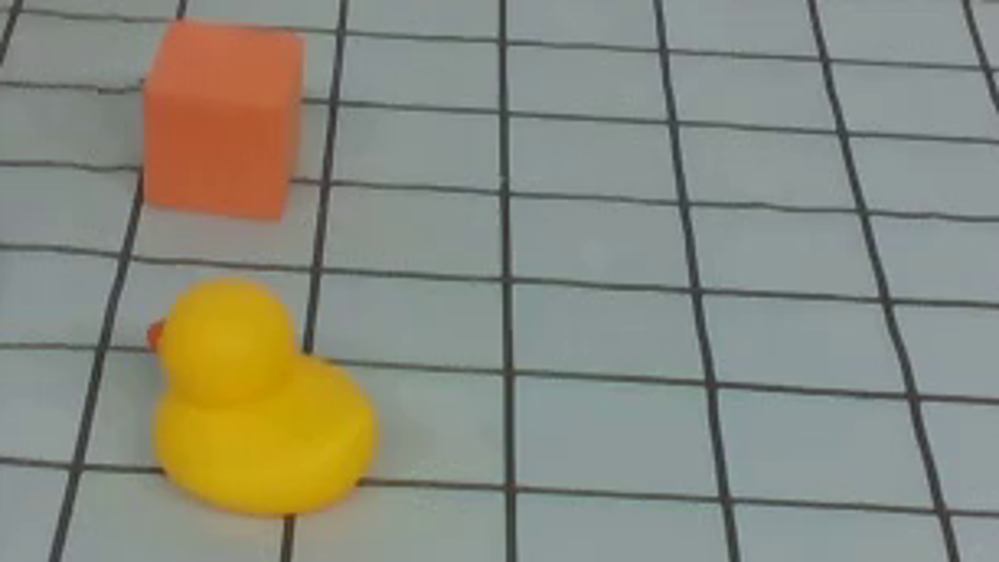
Operator: If the photo is trimmed a little at a time from the top, which of the duck near x=266, y=432 or the orange block near x=223, y=83 gets cut off first?
Robot: the orange block
Operator: Which side of the photo is the orange block near x=223, y=83 not on, left or right?
Robot: right
Operator: If the image were mirrored left to right before planning, on which side, left or right, would the duck near x=266, y=432 appear?
Robot: right
